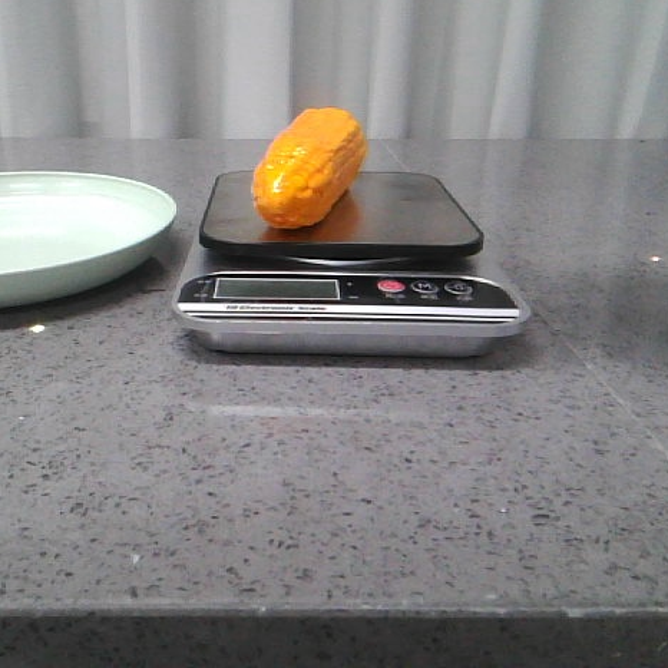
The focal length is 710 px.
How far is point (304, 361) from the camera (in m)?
0.292
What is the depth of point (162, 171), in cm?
78.0
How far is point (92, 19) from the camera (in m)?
0.797
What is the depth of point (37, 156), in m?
0.778
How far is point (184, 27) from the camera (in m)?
0.770
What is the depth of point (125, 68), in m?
0.789
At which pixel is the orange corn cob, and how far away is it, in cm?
(306, 171), 31.7 cm
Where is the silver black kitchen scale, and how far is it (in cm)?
(253, 287), 32.2 cm
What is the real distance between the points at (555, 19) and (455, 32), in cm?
11.3
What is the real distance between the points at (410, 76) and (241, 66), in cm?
18.9
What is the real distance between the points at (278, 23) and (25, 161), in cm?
31.0
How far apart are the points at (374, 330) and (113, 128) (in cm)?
63.3
